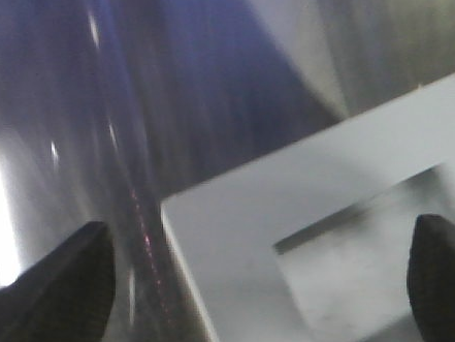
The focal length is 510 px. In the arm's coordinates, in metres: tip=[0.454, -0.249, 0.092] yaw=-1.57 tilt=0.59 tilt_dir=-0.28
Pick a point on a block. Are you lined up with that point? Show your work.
Block: at (359, 240)
Going straight down, the gripper lands at: (266, 252)
Offset right in the picture ~ 0.032 m
Offset up in the picture ~ 0.002 m
Picture right, in the arm's axes = (cos(yaw), sin(yaw)) = (cos(-1.57), sin(-1.57)) = (0.001, -1.000)
Picture up, in the arm's axes = (-sin(yaw), cos(yaw)) = (1.000, 0.001)
Move = offset right * picture right + offset up * picture up = 0.032 * (0.001, -1.000) + 0.002 * (1.000, 0.001) = (0.002, -0.032) m
Goal = tip + move = (0.454, -0.249) + (0.002, -0.032) = (0.456, -0.281) m
Length of the move = sqrt(0.002**2 + (-0.032)**2) = 0.032 m
Lined up (within 0.02 m)? 0.032 >= 0.02, so no
